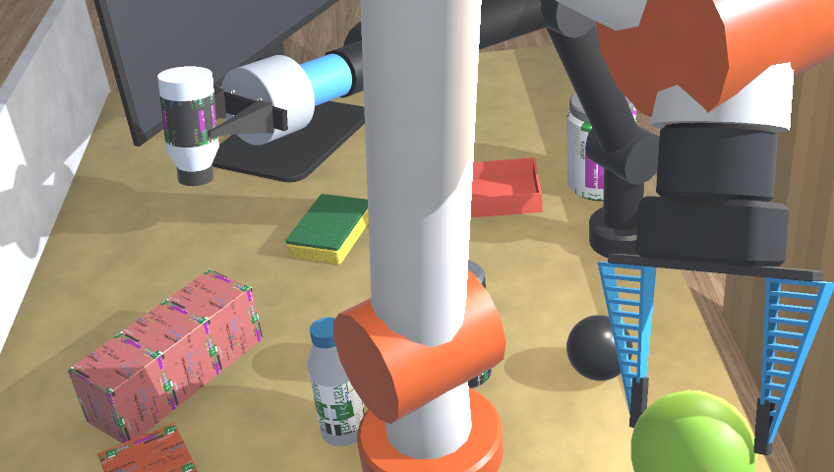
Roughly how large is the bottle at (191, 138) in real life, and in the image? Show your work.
True size ≈ 9.7 cm
Edges: (184, 67), (196, 184)
Apparent size = √((196 − 184)² + (184 − 67)²) = 118 px
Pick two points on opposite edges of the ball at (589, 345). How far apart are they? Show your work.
True size ≈ 6.2 cm
Edges: (584, 319), (597, 380)
Apparent size = √((597 − 584)² + (380 − 319)²) = 62 px
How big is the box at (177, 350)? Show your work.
True size ≈ 21.2 cm
Edges: (84, 416), (253, 297)
Apparent size = √((253 − 84)² + (416 − 297)²) = 207 px
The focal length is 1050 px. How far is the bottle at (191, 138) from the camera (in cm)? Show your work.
Distance = focal length × true size / apparent size = 1050 × 9.7 / 118 = 86.3 cm
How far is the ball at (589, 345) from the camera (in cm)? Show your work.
Distance = focal length × true size / apparent size = 1050 × 6.2 / 62 = 105.0 cm
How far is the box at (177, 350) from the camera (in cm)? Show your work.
Distance = focal length × true size / apparent size = 1050 × 21.2 / 207 = 107.5 cm
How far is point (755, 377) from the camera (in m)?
1.938
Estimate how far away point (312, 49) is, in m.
3.368
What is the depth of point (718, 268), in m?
0.622
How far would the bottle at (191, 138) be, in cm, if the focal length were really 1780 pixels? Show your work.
Distance = focal length × true size / apparent size = 1780 × 9.7 / 118 = 146.3 cm
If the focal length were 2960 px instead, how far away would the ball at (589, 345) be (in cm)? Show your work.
Distance = focal length × true size / apparent size = 2960 × 6.2 / 62 = 296.0 cm
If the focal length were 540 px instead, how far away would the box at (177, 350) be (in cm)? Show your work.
Distance = focal length × true size / apparent size = 540 × 21.2 / 207 = 55.3 cm
